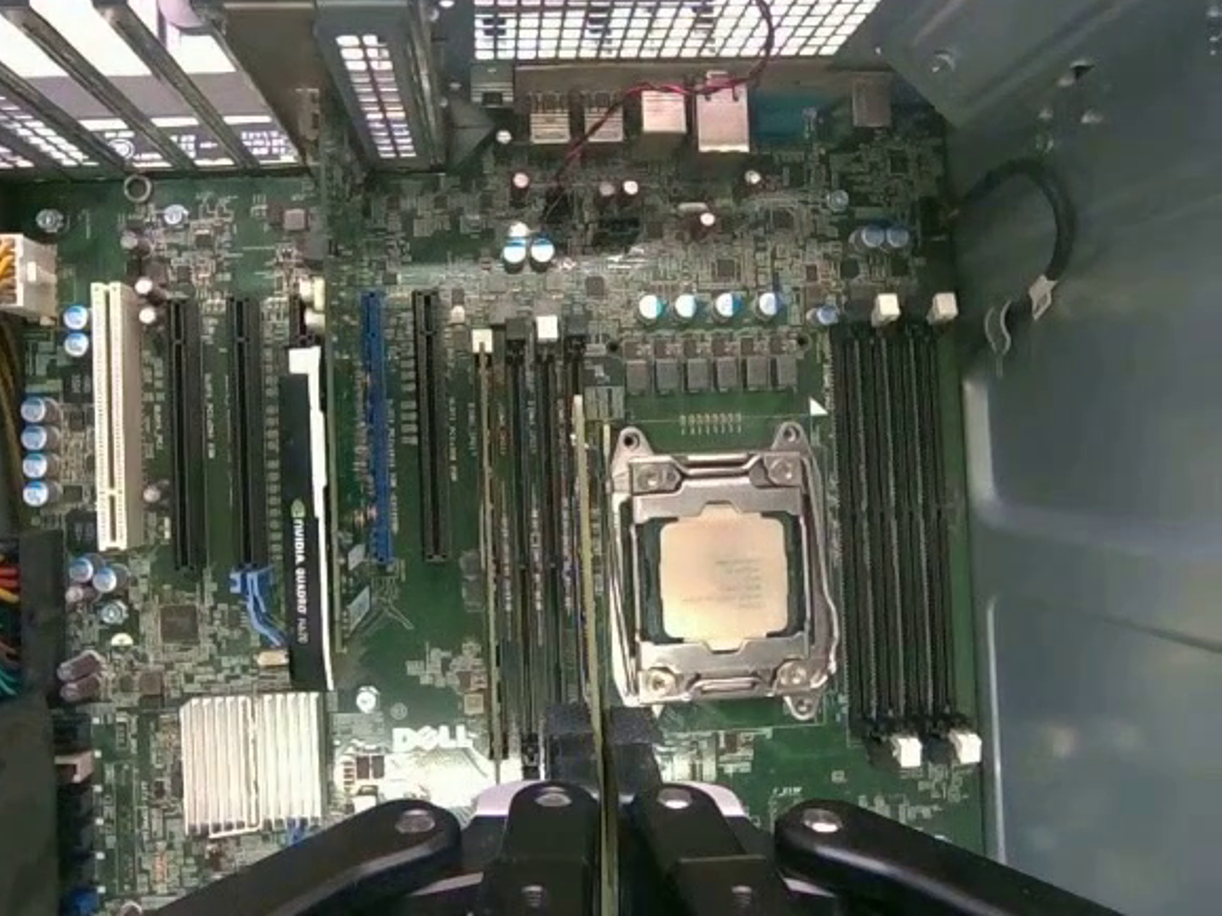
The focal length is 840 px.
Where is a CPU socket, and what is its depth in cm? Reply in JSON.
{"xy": [722, 611], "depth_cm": 28.0}
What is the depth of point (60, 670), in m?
0.26
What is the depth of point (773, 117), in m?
0.29
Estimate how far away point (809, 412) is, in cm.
29.2
